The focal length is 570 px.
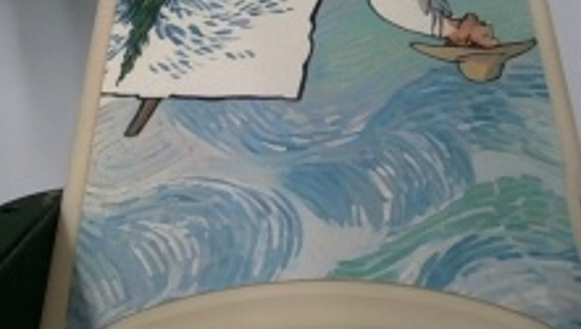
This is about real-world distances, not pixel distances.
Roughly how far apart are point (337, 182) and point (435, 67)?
2.3 centimetres

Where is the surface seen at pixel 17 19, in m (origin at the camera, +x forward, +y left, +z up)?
(0.246, 0.121, 0.064)

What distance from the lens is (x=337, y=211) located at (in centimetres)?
7.4

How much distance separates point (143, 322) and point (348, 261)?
0.086 feet

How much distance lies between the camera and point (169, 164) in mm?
76

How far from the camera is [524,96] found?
0.270 ft

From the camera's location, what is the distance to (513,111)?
8.1 cm

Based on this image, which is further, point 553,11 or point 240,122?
point 553,11

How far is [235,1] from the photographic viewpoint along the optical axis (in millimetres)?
88

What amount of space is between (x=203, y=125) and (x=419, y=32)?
3.4cm

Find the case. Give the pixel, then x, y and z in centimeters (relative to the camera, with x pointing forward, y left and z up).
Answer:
(316, 125), at (7.9, -0.3, 0.5)

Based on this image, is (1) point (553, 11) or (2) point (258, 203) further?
(1) point (553, 11)

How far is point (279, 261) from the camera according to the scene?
7.1 centimetres

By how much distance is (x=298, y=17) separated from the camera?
86 millimetres

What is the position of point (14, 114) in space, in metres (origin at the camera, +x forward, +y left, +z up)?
(0.224, 0.112, 0.020)

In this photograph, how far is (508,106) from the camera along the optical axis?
81 mm

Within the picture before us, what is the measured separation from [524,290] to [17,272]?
0.06m
